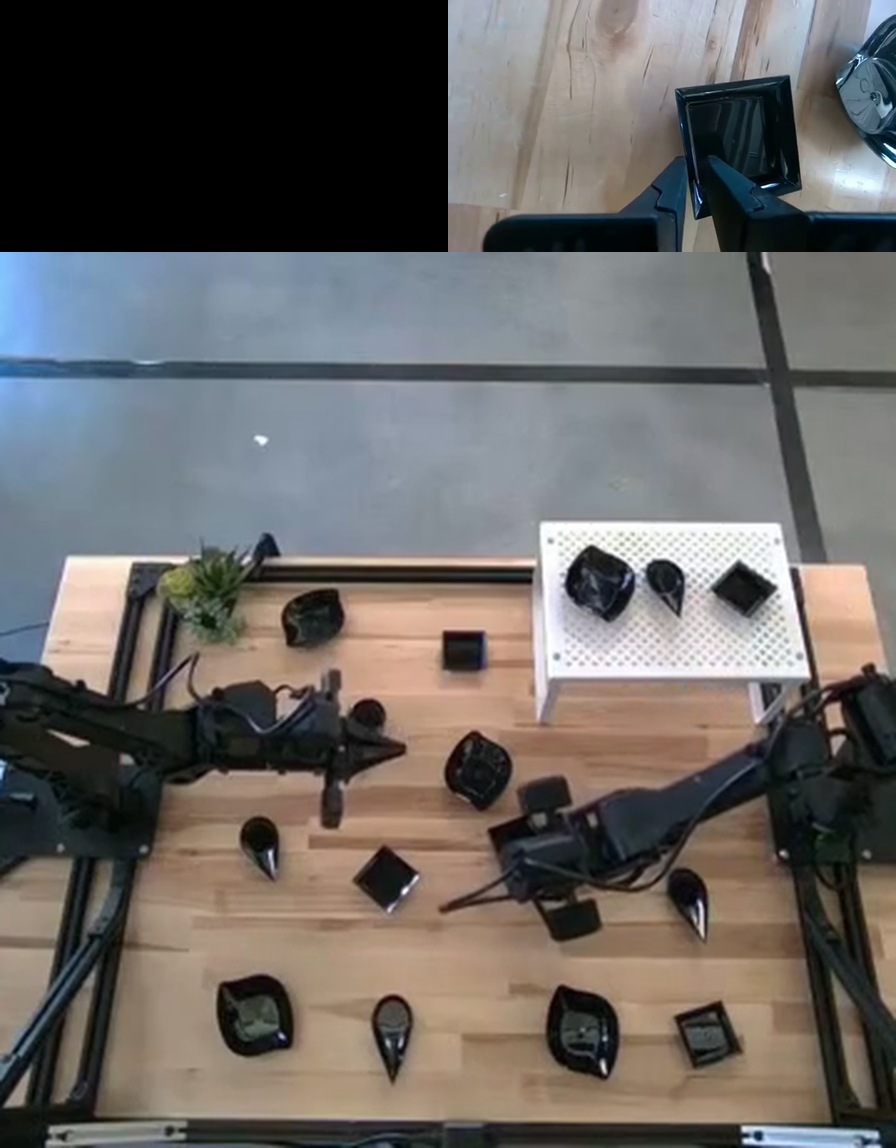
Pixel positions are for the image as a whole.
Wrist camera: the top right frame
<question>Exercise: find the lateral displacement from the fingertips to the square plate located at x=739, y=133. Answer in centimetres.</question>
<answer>2.2cm to the right.</answer>
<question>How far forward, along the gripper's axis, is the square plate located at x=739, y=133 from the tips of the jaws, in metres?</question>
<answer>0.013m.</answer>
